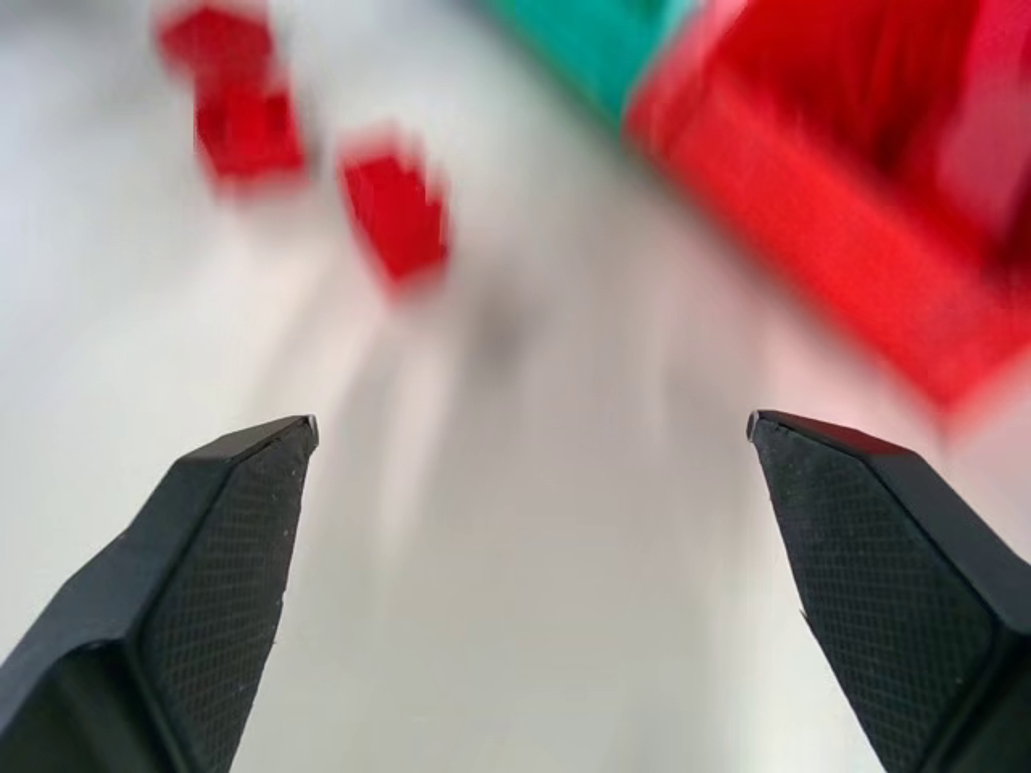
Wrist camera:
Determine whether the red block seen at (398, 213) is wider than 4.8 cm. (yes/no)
no
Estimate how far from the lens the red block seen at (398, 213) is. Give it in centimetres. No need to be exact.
17 cm
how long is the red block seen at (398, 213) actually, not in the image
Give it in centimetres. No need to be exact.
4 cm
